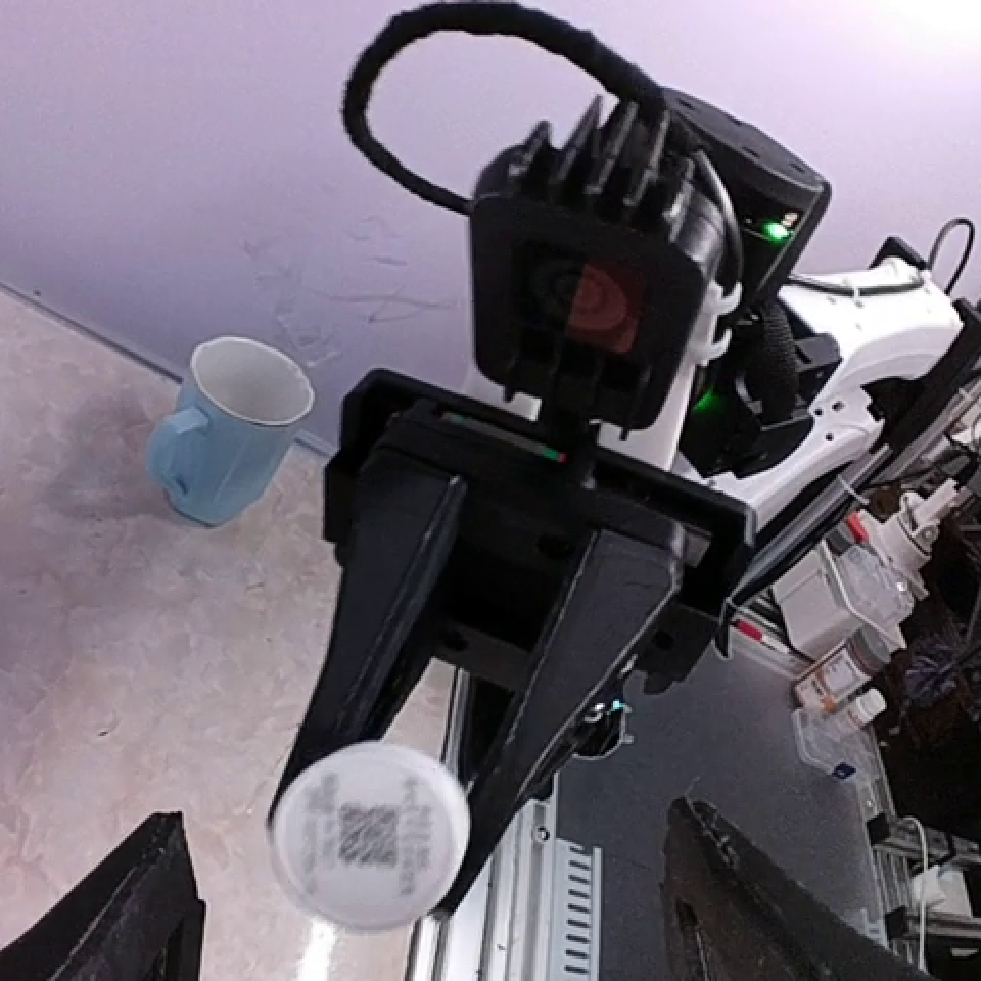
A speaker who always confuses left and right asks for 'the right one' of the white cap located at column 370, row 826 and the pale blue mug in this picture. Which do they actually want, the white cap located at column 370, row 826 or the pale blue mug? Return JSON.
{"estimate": "the pale blue mug"}
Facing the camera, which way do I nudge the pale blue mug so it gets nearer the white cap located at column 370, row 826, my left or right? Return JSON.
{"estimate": "left"}
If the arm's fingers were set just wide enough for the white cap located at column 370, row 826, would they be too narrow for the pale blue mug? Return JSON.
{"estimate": "yes"}
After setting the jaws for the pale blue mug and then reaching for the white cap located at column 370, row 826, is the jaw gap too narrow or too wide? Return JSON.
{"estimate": "too wide"}
